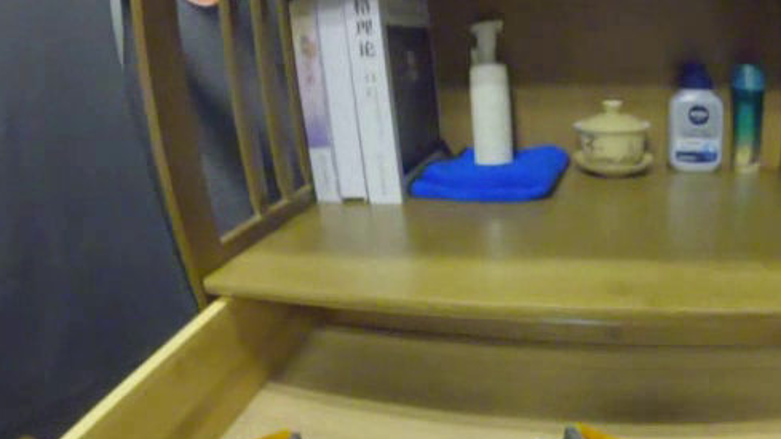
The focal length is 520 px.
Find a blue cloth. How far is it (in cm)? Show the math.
Location: (452, 179)
Edge pixels: (415, 180), (563, 171)
Span in the image = sqrt((563 - 415)**2 + (180 - 171)**2) = 148 px
True span ~ 15.4 cm
Distance from the camera = focal length * true span / span in the image = 520 * 15.4 / 148 = 54.1 cm
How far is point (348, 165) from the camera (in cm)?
52.7
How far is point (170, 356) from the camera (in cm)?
31.1
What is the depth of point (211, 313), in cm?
36.2
